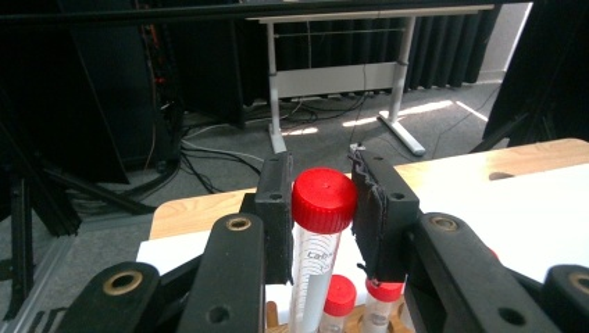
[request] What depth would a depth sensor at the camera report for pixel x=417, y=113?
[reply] About 80.0 in.
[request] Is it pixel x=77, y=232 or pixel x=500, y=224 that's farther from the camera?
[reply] Pixel x=77, y=232.
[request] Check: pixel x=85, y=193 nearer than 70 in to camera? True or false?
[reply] True.
